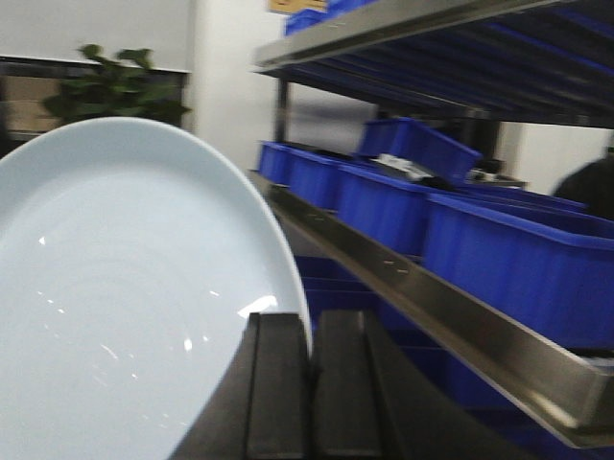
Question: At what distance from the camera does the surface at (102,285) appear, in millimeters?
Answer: 190 mm

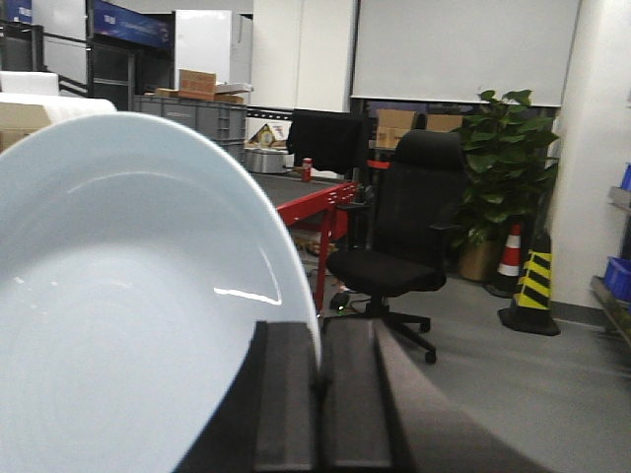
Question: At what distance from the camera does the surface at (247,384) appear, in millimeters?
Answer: 91 mm

